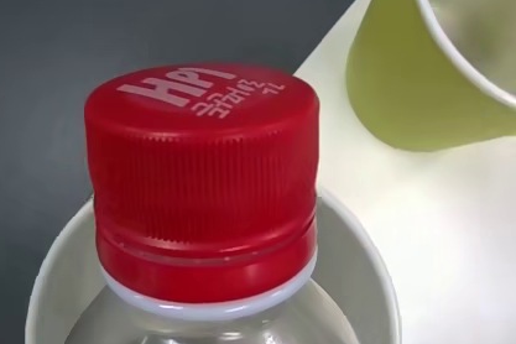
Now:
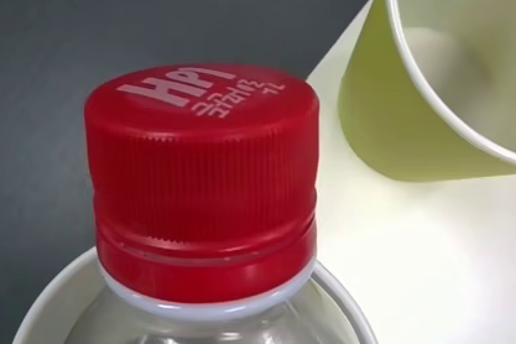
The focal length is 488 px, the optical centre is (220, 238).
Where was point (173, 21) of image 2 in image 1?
[176, 2]
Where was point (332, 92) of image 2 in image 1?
[339, 62]
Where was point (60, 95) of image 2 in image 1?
[59, 73]
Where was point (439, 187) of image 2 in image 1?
[441, 160]
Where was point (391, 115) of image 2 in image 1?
[402, 76]
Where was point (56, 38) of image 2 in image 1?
[57, 16]
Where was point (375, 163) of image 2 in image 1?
[380, 133]
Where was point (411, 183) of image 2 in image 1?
[413, 155]
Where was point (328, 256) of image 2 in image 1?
hidden
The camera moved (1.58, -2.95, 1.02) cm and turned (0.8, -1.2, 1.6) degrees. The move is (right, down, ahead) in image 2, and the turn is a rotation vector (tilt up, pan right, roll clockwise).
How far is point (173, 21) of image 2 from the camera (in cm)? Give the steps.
Same point in image 1: (176, 2)
Lens distortion: small
Corrected for the turn = (176, 2) rotated by (-0.8, 1.2, -1.6) degrees = (180, 12)
Parallax in y = 12 - 21 = -9 px, too small to triangulate
Estimated depth: about 126.4 cm
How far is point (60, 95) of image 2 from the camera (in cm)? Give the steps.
Same point in image 1: (59, 73)
Lens distortion: small
Corrected for the turn = (59, 73) rotated by (-0.8, 1.2, -1.6) degrees = (67, 86)
Parallax in y = 86 - 95 = -9 px, too small to triangulate
Estimated depth: about 130.5 cm
